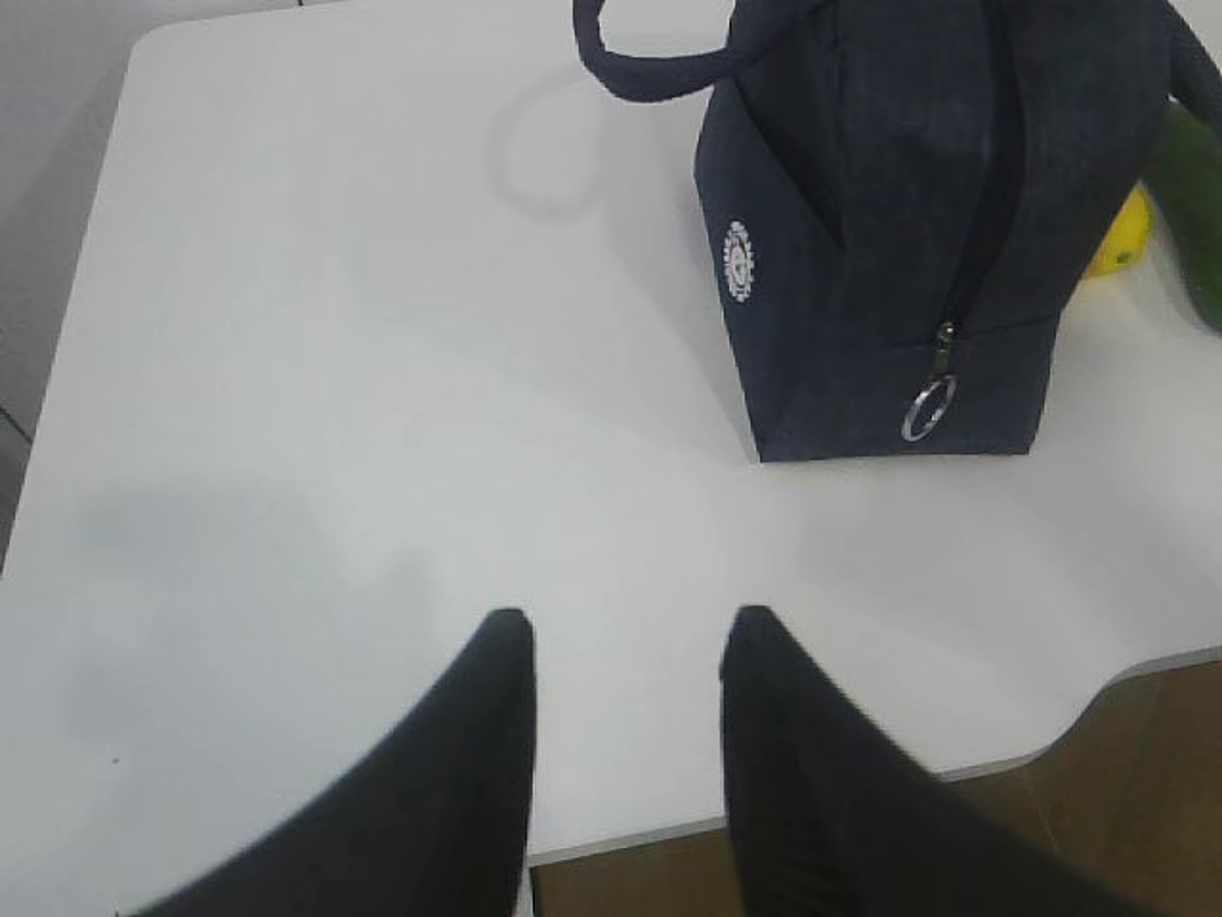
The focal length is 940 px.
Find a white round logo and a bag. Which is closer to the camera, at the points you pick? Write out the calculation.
White round logo: pixel (736, 253), depth ≈ 40.3 cm
Bag: pixel (919, 167), depth ≈ 29.6 cm
Comparison: 29.6 < 40.3
Closer to the camera: bag
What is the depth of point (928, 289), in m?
0.325
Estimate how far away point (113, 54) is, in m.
0.671
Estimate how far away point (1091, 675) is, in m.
0.358
